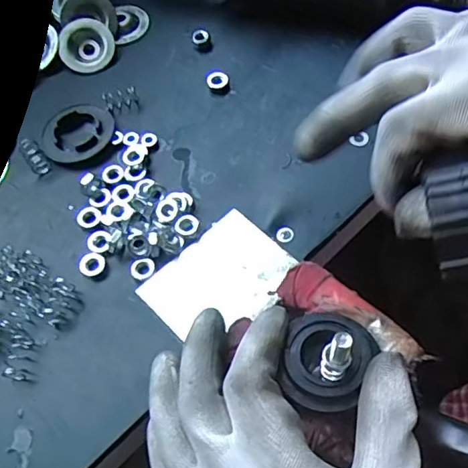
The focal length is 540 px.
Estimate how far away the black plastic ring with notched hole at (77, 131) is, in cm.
34.3
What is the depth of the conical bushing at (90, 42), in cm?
37.9
